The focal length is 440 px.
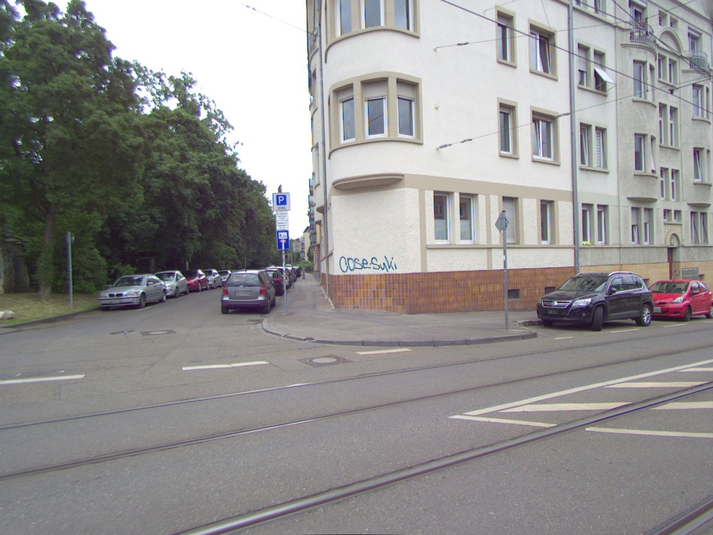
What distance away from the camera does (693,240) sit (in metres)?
24.4

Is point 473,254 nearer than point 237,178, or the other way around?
point 473,254

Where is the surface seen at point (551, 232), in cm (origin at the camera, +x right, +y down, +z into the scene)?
(792, -135, 1795)

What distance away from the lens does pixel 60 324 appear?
1350 cm

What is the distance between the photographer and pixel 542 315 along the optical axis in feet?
45.5

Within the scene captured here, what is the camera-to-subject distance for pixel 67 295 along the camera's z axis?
1754 cm

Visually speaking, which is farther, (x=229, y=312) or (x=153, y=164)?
(x=153, y=164)

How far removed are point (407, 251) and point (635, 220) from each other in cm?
1416

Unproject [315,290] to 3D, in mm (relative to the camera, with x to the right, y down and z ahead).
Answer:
(-2064, 1122, 22277)

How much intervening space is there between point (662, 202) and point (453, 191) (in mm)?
14631

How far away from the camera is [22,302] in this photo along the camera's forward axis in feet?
55.1

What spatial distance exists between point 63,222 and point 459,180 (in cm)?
1954

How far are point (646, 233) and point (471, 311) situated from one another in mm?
13582

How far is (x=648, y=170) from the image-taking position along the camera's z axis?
21020 millimetres

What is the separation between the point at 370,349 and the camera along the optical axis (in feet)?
29.4

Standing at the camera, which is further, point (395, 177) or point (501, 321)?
point (395, 177)

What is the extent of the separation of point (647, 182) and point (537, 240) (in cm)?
844

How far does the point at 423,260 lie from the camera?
14.3 metres

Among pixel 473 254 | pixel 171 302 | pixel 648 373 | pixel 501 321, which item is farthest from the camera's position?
pixel 171 302

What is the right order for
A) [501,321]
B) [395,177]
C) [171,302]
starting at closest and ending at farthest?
[501,321], [395,177], [171,302]

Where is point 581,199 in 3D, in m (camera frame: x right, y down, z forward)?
(9.89, -2.85, 19.35)

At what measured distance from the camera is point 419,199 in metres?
14.3

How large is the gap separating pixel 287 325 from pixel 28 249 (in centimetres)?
1638
